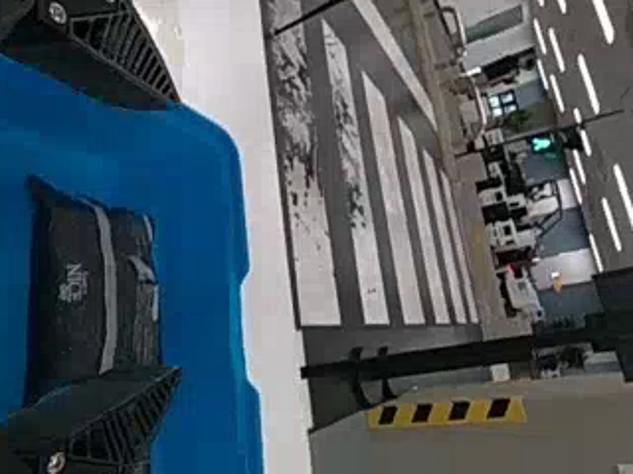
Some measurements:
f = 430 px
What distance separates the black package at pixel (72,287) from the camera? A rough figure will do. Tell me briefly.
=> 1 foot, roughly.
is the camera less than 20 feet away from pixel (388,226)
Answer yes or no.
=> yes
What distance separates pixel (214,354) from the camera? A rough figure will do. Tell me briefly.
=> About 1 foot from the camera.
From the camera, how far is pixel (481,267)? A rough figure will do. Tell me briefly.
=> Somewhere near 20 feet.
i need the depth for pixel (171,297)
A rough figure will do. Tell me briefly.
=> About 1 foot.
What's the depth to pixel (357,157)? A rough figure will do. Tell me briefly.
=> The depth is 10 feet.
